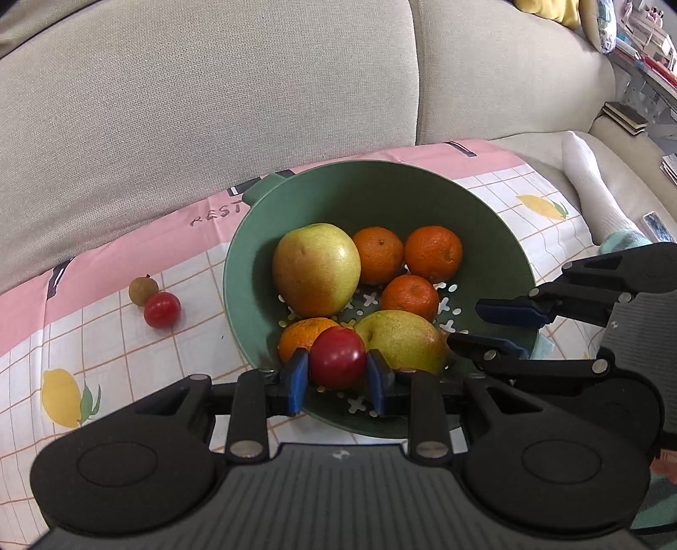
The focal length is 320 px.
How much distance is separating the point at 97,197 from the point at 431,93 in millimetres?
474

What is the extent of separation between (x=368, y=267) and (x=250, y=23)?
0.301 meters

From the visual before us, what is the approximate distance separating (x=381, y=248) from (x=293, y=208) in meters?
0.072

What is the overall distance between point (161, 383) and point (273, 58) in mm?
345

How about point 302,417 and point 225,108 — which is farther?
point 225,108

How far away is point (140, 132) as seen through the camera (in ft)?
0.862

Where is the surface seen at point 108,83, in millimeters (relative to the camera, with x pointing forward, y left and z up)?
(213, 245, 210)

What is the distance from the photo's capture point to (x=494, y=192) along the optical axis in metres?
0.356

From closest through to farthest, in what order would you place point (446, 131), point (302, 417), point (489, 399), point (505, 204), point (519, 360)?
point (489, 399) < point (519, 360) < point (302, 417) < point (505, 204) < point (446, 131)

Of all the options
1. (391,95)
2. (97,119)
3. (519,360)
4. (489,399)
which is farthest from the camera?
(391,95)

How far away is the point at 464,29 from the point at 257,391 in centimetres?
55.2

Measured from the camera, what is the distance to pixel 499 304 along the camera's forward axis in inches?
6.99

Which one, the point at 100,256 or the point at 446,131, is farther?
the point at 446,131

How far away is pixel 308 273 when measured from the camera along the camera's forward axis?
0.200 metres

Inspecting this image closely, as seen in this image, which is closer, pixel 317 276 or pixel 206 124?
pixel 317 276

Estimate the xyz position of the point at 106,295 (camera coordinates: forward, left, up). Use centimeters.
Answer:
(24.2, 22.5, -1.2)

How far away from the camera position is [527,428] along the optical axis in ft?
0.191

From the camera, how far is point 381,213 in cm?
25.5

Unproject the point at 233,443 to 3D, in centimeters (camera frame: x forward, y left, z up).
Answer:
(6.2, 2.4, -3.7)

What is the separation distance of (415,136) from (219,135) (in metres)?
0.290

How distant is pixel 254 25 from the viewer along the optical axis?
25.4 cm

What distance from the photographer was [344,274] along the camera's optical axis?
0.208m

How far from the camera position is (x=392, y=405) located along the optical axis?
0.098 metres
